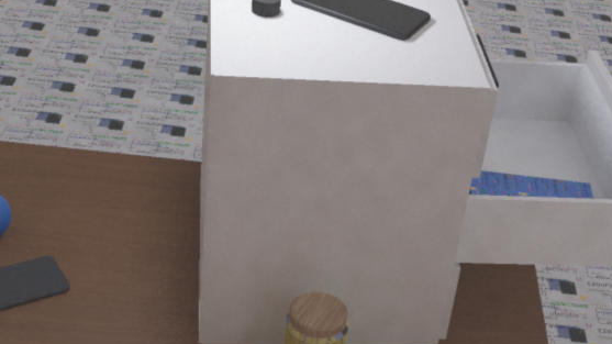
<question>What is the depth value of the phone located at (x=9, y=287)?</question>
<answer>1.47 metres</answer>
<question>For this image, determine the depth of the point at (x=445, y=290).</question>
<answer>1.41 metres</answer>
<question>Looking at this photo, what's the depth of the point at (x=508, y=197)?</question>
<answer>1.35 metres</answer>
<question>Estimate how far the phone located at (x=9, y=287) lies from the point at (x=257, y=333) in the physical scene.</question>
<answer>0.32 metres</answer>
<question>the depth at the point at (x=88, y=241)?</question>
<answer>1.58 metres</answer>
